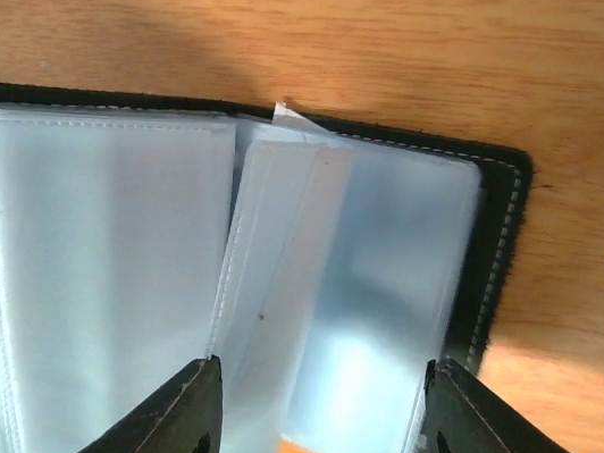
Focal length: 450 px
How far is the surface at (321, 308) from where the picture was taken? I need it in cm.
12.2 cm
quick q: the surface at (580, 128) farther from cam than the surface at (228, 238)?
no
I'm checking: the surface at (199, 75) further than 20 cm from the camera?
no
